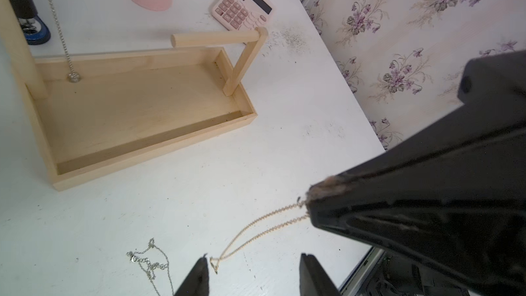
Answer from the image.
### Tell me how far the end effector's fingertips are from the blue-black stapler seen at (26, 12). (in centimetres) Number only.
40.2

